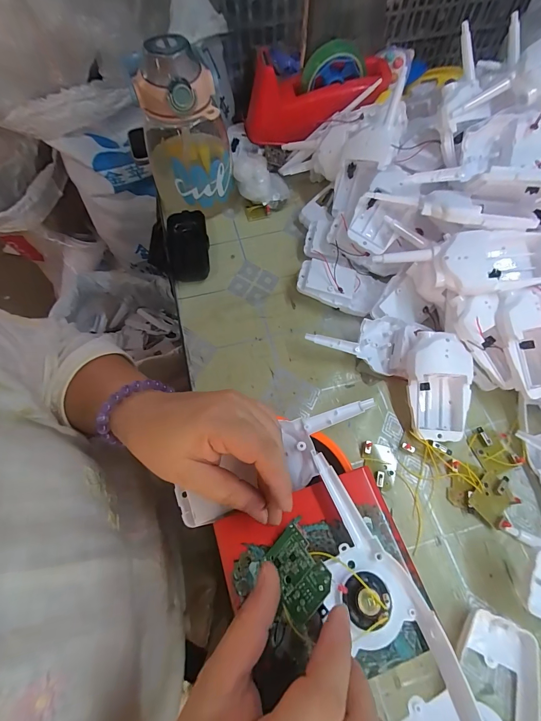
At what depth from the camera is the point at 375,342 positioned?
37.0 cm

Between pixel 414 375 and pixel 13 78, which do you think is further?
pixel 13 78

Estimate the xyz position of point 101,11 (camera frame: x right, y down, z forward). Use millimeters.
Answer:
(-258, -534, 495)

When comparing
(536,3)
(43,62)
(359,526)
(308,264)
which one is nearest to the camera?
(359,526)

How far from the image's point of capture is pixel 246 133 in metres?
0.523

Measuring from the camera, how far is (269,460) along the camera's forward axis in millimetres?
191

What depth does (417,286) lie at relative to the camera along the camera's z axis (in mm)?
361

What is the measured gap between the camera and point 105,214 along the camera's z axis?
71.9 cm

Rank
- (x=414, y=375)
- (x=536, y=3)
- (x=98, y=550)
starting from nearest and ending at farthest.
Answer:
(x=98, y=550), (x=414, y=375), (x=536, y=3)

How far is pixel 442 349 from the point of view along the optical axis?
0.325 m

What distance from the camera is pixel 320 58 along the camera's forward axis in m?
0.430

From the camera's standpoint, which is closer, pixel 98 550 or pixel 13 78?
pixel 98 550

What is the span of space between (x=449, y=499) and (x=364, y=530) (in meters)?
0.151

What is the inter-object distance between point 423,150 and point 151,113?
1.047 feet

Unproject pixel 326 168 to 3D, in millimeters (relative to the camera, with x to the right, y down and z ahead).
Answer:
(76, -261, 440)

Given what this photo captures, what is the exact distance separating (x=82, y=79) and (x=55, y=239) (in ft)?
1.151

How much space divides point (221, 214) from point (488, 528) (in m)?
0.498

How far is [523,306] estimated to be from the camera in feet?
1.017

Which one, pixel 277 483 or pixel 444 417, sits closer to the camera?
pixel 277 483

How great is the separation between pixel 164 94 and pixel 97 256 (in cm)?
66.3

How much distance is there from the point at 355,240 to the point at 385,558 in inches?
12.35

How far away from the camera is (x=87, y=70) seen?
53.9cm

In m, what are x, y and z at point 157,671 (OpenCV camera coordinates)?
(-0.099, 0.272, 0.282)
